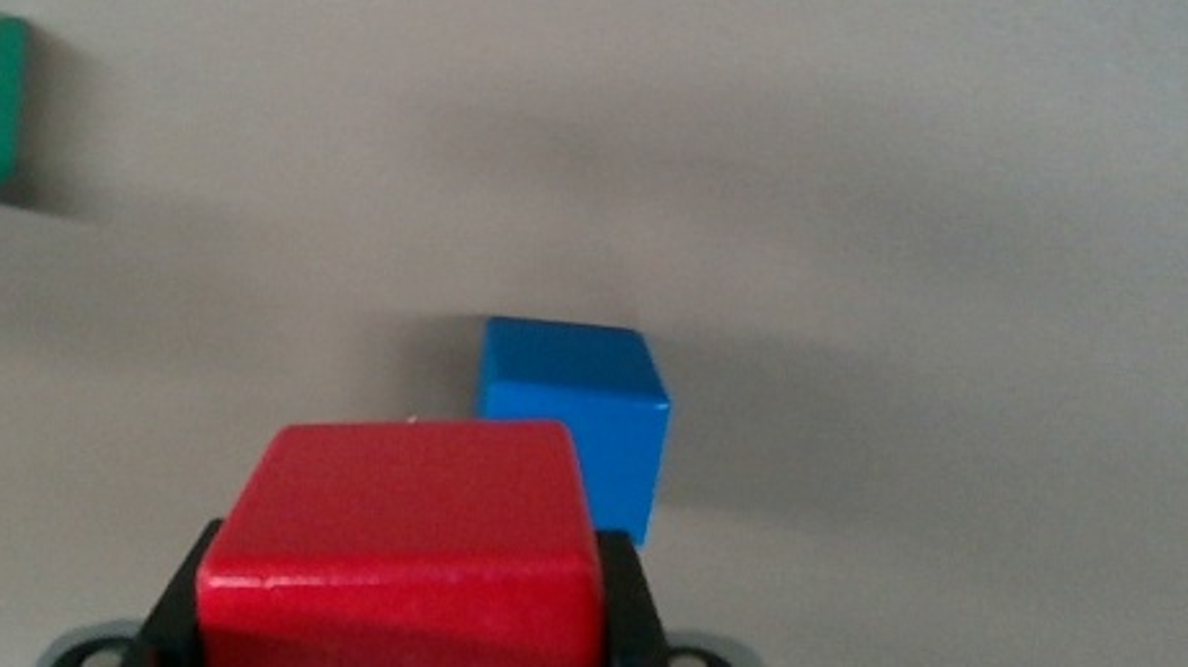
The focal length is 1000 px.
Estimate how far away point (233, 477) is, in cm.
32.9
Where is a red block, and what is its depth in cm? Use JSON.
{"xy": [403, 573], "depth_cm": 12.3}
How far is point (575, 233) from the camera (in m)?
0.306
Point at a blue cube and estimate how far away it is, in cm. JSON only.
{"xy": [586, 379], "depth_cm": 27.4}
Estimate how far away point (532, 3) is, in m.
0.287
